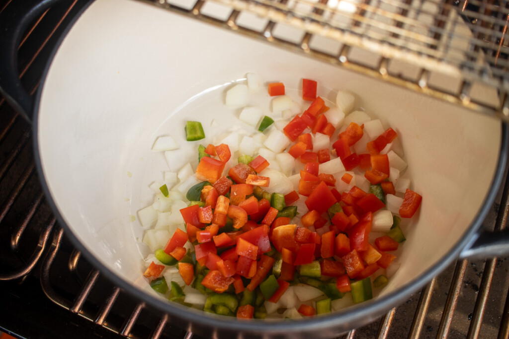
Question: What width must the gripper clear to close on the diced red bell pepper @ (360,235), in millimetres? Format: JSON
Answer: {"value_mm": 13}

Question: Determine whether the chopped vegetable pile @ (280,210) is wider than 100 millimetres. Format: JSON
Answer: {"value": true}

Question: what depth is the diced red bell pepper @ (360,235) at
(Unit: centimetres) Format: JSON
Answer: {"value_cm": 31.2}

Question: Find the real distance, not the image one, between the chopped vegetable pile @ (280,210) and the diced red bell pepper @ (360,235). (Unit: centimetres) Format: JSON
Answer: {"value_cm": 5.1}

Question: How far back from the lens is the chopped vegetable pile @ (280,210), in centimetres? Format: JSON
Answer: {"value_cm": 33.4}

